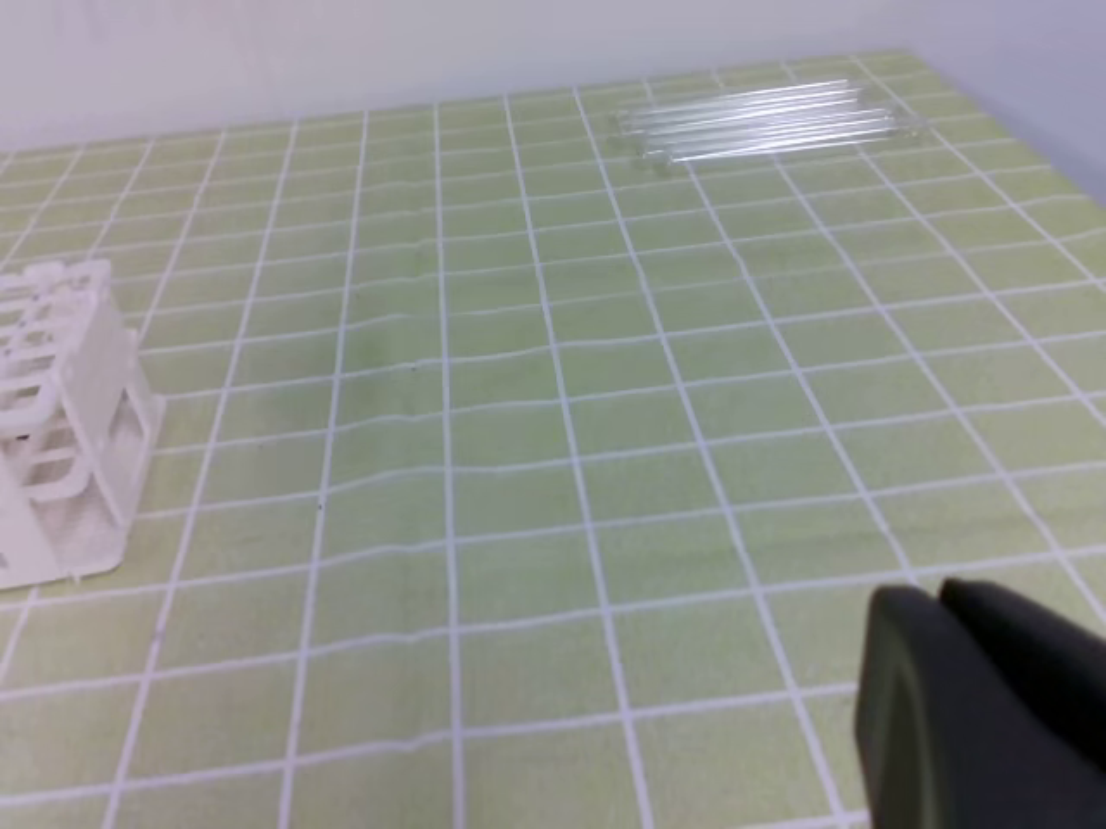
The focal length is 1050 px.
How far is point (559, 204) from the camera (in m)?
0.57
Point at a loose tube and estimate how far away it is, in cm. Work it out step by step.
Location: (761, 120)
Edges: (625, 138), (889, 107)
Span in the image = sqrt((889 - 625)**2 + (138 - 107)**2) = 266 px
Real span ~ 16.1 cm
Depth = focal length * real span / span in the image = 1050 * 16.1 / 266 = 63.6 cm
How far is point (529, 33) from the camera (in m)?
0.70
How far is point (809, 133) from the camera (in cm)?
61.8
